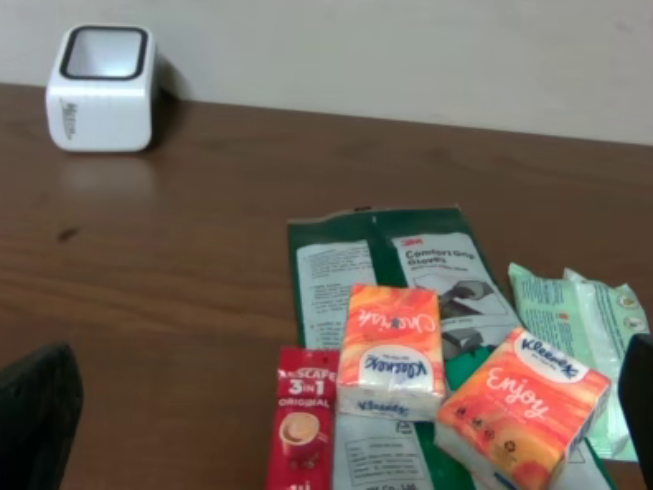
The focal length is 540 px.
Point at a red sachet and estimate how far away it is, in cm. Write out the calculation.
Location: (304, 421)
Opposite edges: (273, 418), (334, 421)
Size in the image = √((334 − 273)² + (421 − 418)²) = 61 px
Physical size ≈ 2.9 cm
Distance = focal length × physical size ÷ size in the image = 540 × 2.9 ÷ 61 = 25.7 cm
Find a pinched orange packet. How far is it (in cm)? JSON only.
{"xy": [516, 416], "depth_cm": 23.7}
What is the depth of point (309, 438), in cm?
24.8
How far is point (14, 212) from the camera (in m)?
0.40
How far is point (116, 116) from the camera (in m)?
0.48
